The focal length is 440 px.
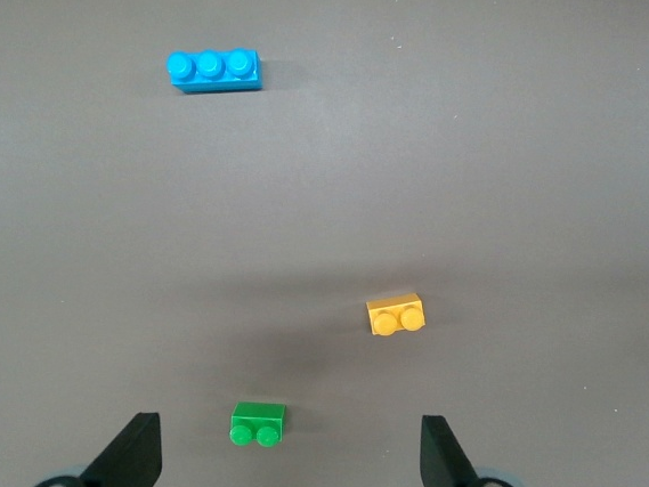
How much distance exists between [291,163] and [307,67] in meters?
0.11

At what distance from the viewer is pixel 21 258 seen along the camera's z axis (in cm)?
54.3

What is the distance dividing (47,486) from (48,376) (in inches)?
22.03

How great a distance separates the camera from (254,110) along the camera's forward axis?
0.52 m

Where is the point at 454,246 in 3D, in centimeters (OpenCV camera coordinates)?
(15.9, 0.4, 54.0)

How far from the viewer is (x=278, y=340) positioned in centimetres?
55.7

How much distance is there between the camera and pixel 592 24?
19.92 inches

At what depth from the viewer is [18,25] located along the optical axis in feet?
1.66

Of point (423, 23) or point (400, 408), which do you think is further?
point (400, 408)

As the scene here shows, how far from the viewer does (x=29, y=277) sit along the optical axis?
0.55m

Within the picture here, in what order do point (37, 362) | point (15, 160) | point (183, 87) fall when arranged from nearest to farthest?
point (183, 87), point (15, 160), point (37, 362)

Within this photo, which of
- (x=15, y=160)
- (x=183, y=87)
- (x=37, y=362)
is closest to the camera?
(x=183, y=87)

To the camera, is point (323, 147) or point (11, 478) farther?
point (11, 478)

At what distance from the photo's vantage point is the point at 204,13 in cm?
50.5

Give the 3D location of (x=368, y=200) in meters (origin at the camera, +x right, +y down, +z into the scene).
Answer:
(0.053, -0.052, 0.533)

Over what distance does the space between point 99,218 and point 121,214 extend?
0.090ft

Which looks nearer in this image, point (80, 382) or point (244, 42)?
point (244, 42)

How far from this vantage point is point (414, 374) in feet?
1.85

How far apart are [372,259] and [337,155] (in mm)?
132

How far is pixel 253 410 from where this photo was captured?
0.55 metres

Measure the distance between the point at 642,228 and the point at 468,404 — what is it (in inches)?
11.98

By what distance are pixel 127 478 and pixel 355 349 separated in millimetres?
453

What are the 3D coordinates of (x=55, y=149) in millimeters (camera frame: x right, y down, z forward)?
(-322, -112, 525)
